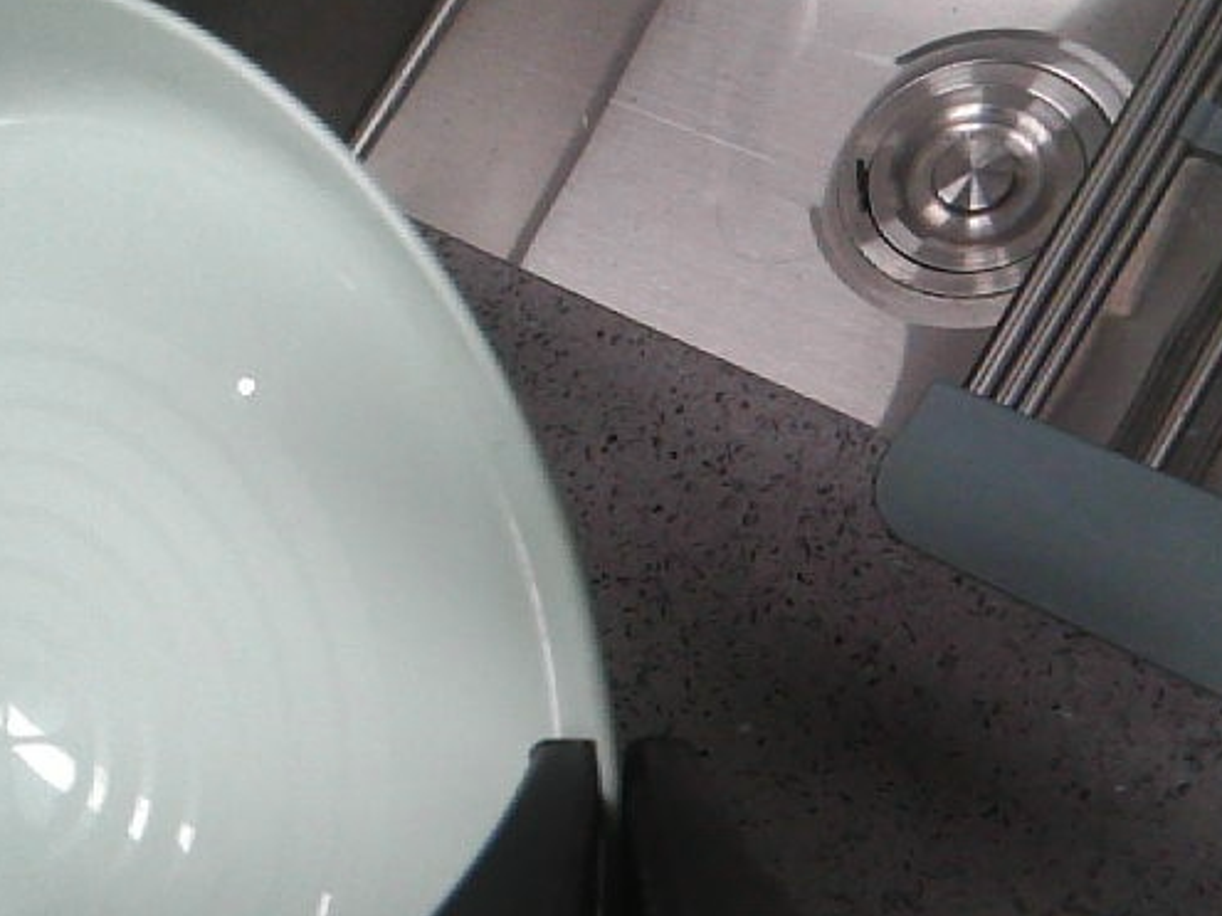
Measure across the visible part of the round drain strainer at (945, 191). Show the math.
Actual size: about 12.4 cm
Endpoints: (880, 302), (1037, 36)
Size in the image = sqrt((1037 - 880)^2 + (302 - 36)^2) = 309 px
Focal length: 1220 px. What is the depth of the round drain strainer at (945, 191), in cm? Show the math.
Depth = focal length * actual size / size in the image = 1220 * 12.4 / 309 = 49.0 cm
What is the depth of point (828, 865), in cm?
23.9
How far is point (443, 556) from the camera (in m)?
0.135
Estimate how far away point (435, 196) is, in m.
0.556
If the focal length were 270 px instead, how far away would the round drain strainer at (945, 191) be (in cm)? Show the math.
Depth = focal length * actual size / size in the image = 270 * 12.4 / 309 = 10.8 cm
